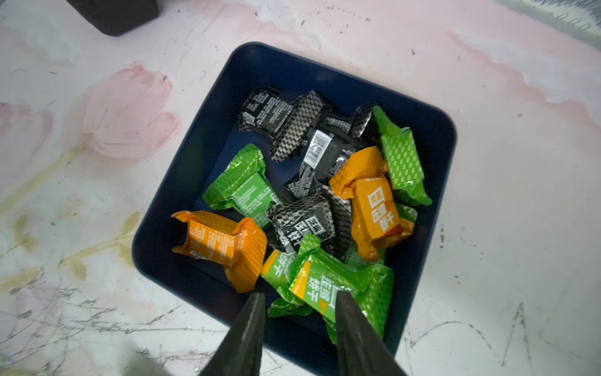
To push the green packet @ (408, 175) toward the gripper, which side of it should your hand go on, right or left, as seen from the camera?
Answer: right
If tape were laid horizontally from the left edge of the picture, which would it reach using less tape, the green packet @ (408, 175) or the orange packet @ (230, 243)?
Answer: the orange packet
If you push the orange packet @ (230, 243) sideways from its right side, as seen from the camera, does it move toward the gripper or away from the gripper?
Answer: away from the gripper
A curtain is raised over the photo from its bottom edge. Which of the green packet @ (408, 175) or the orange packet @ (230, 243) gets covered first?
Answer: the orange packet
